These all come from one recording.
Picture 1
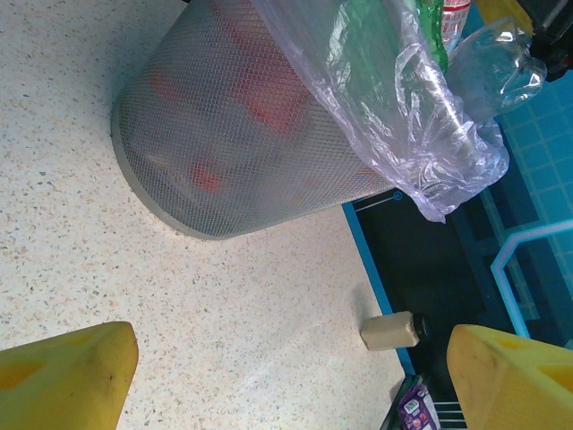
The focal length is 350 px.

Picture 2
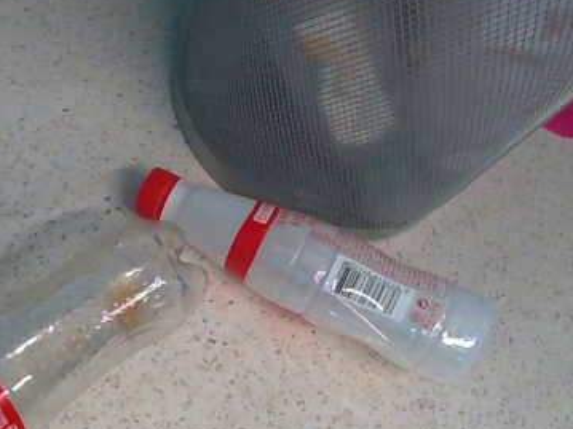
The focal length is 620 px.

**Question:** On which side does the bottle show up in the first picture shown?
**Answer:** Right.

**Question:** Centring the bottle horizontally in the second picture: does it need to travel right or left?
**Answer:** Left.

